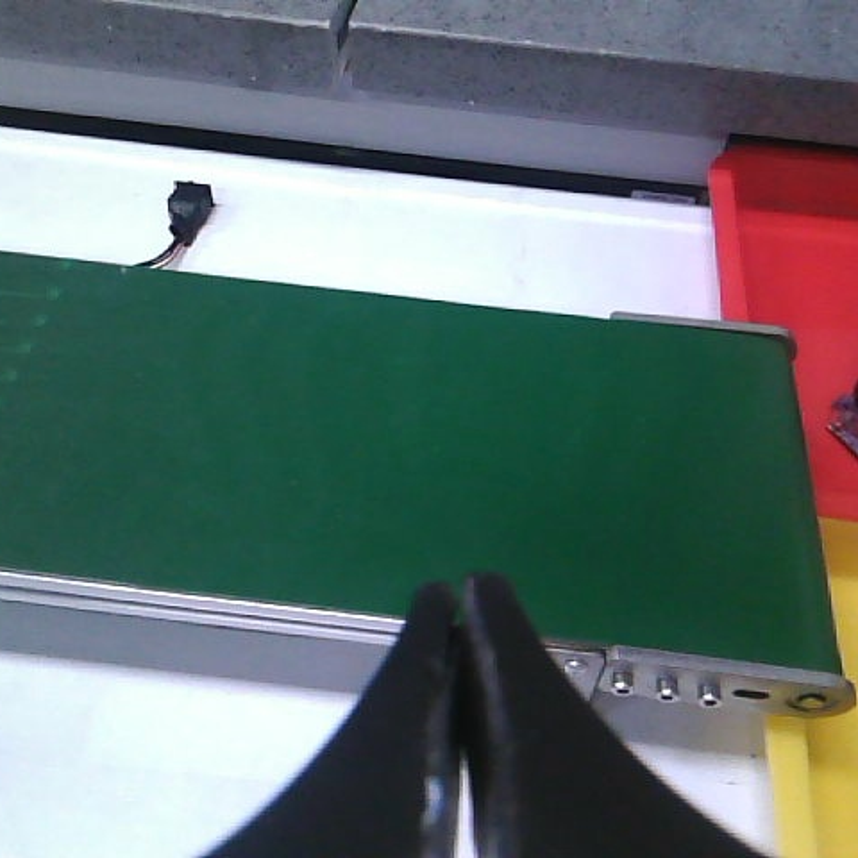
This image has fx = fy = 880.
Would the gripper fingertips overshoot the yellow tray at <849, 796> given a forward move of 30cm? yes
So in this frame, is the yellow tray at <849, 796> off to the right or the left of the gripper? right
